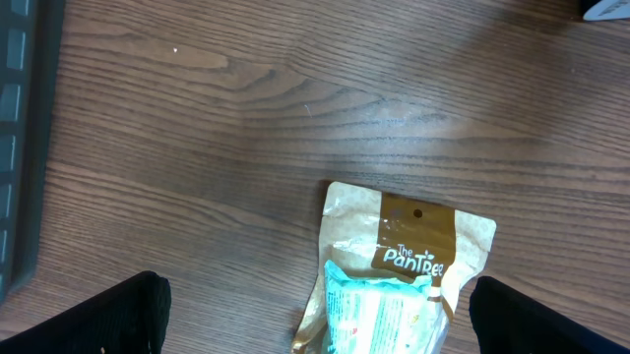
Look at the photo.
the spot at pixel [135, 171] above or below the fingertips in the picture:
above
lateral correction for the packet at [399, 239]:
right
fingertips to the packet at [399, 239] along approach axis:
0.128 meters
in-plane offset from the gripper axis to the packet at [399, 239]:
right by 0.064 meters and down by 0.078 meters
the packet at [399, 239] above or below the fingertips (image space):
above
